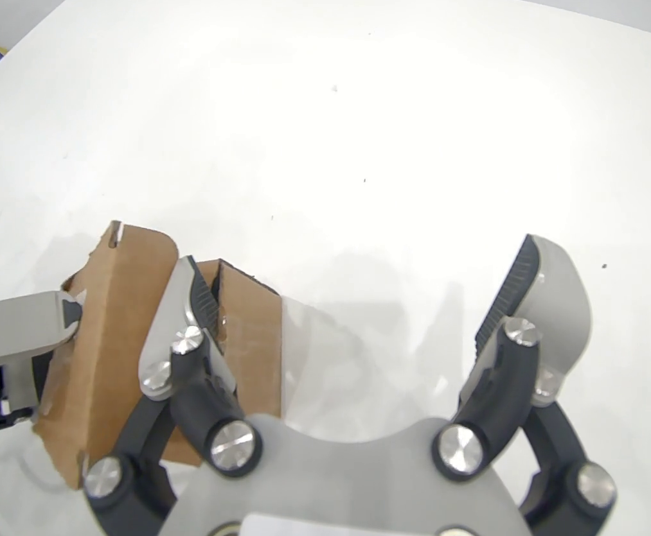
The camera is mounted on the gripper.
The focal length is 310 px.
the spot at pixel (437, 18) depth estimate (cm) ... 27.8
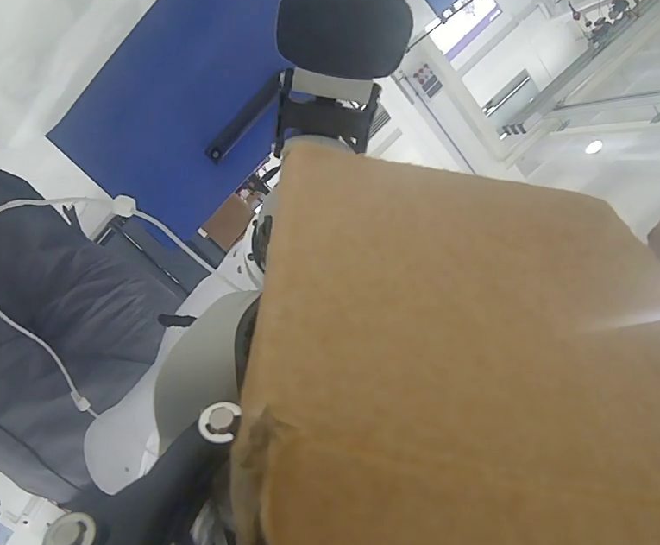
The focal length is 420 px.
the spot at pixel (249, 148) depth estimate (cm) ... 55.8
